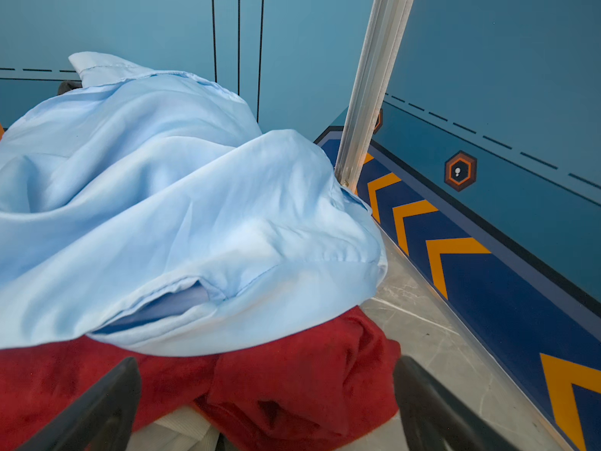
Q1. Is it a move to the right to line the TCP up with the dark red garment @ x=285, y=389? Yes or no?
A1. yes

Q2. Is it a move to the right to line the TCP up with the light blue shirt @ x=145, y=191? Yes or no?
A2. no

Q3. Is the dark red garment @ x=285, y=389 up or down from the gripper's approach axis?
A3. down

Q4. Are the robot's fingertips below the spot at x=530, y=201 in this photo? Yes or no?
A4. yes

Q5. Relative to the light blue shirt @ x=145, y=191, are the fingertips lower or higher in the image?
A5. lower

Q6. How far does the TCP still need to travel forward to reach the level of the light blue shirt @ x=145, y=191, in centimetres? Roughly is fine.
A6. 10cm

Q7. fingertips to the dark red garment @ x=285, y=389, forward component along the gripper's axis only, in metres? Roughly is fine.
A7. 0.04m

